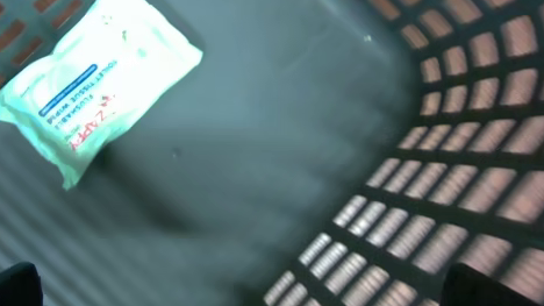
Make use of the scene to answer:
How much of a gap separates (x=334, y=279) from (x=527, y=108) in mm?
136

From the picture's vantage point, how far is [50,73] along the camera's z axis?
0.235m

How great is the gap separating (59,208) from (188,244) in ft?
0.318

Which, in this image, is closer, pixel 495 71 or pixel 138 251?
pixel 495 71

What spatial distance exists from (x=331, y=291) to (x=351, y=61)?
0.173m

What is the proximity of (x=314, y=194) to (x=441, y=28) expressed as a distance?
0.142 metres

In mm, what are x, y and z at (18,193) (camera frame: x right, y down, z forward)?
(-182, 29, 254)

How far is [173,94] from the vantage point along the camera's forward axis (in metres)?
0.275

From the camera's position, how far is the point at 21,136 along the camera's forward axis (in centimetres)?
25.4

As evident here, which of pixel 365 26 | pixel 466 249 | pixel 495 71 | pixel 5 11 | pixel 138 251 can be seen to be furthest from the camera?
pixel 365 26

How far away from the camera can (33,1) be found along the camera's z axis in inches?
8.20

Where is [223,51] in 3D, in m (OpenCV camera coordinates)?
(-0.037, -0.076, 0.283)

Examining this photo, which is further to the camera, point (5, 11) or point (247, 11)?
point (247, 11)

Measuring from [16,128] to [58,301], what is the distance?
12.8 cm

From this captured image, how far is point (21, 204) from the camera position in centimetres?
25.4

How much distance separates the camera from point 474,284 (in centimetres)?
8.3

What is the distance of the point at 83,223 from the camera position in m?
0.261

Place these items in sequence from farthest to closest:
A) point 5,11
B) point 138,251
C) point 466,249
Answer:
point 138,251
point 5,11
point 466,249

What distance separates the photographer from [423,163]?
0.246 metres

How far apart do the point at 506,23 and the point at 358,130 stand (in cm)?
11.7

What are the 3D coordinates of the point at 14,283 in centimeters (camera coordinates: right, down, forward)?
(-5.7, 2.9, 7.9)

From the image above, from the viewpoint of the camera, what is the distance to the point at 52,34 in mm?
240

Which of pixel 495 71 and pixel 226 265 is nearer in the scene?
pixel 495 71
